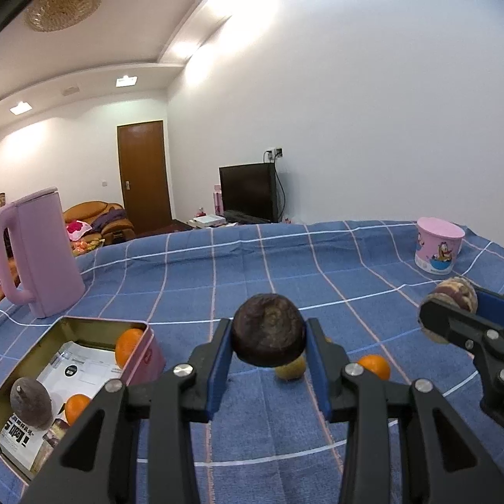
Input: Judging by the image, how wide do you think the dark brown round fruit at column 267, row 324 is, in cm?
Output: Looks like 3.5 centimetres.
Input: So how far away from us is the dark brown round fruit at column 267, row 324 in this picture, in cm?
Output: Estimated at 11.0 centimetres.
